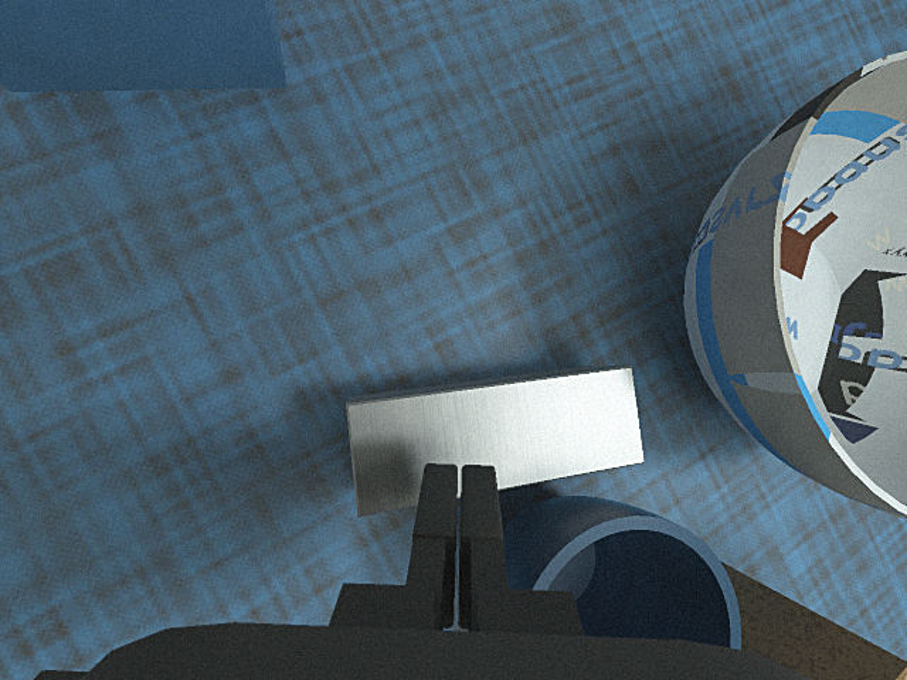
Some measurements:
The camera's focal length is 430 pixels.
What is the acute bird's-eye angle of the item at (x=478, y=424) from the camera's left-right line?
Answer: 7°
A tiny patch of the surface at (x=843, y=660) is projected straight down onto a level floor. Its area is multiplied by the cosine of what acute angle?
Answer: 90°
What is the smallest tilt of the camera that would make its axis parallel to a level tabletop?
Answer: 77°
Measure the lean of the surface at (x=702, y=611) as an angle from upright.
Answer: 4°
